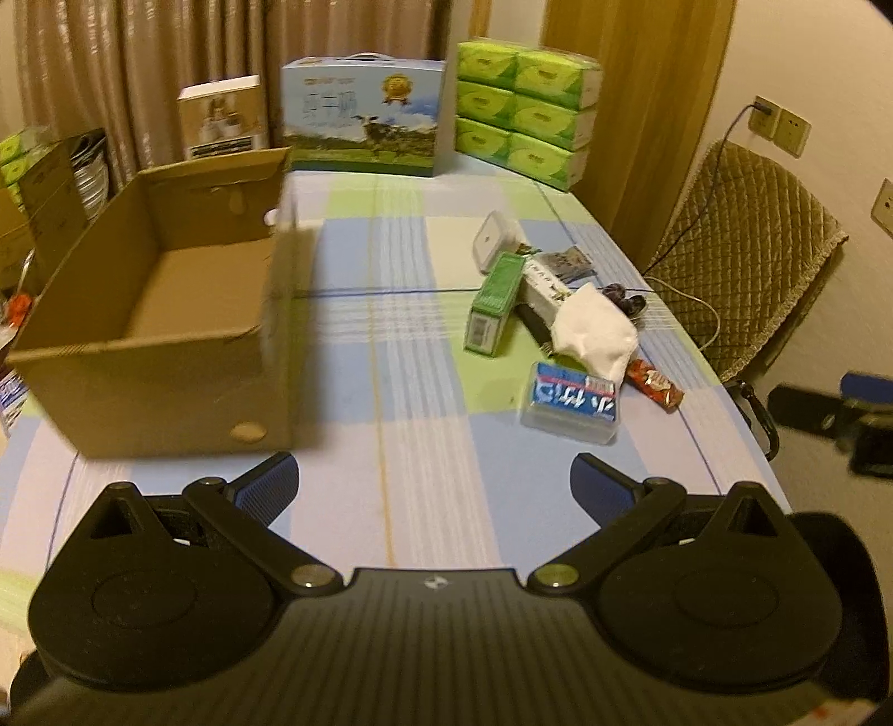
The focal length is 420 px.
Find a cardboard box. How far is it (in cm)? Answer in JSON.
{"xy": [153, 344], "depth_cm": 20.4}
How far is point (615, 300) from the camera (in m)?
0.448
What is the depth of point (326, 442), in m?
0.322
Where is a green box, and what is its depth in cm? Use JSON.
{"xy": [494, 301], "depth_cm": 38.0}
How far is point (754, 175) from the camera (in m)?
0.641
